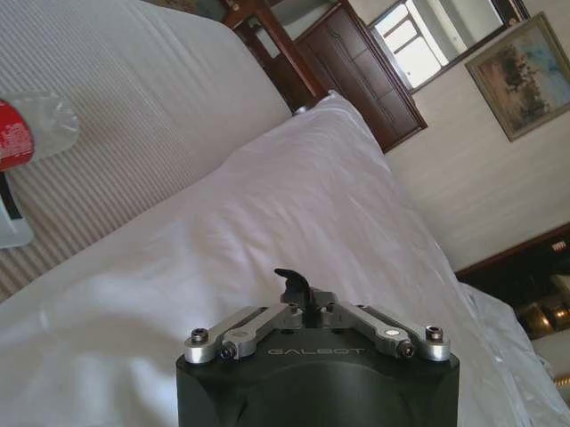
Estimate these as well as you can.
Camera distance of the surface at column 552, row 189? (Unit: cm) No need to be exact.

312 centimetres

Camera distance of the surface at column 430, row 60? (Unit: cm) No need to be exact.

292 centimetres

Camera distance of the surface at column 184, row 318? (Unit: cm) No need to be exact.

24 centimetres

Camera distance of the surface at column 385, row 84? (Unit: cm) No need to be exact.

268 centimetres

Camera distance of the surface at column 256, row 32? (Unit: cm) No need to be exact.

301 centimetres

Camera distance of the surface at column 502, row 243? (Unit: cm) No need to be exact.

340 centimetres

